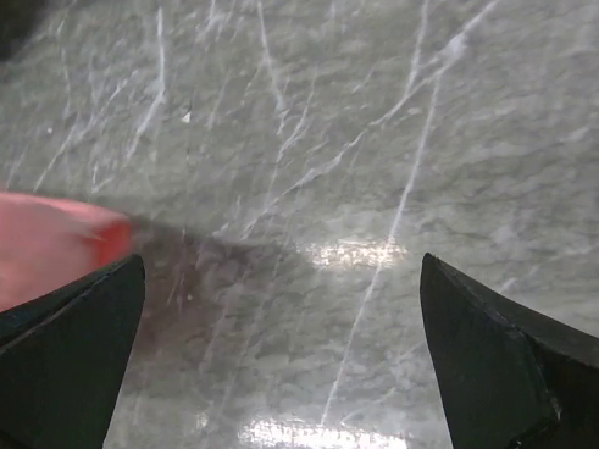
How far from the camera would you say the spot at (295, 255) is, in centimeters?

36.5 cm

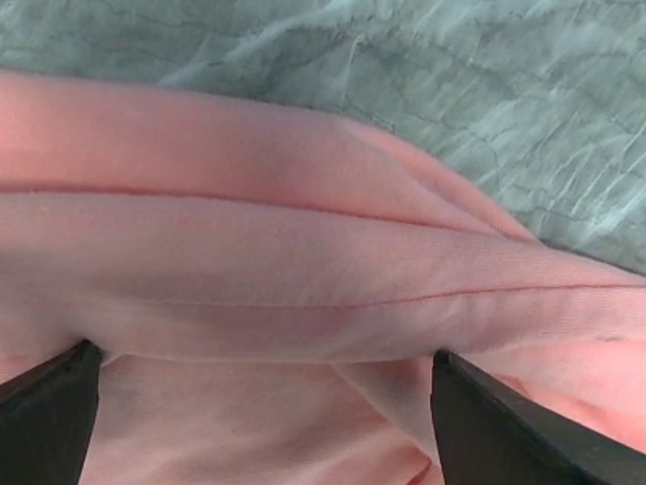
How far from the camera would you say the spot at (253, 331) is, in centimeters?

14.5 cm

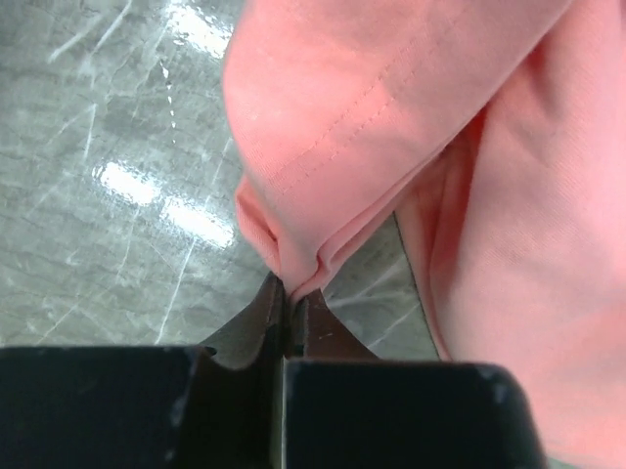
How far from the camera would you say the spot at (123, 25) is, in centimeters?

12.9 cm

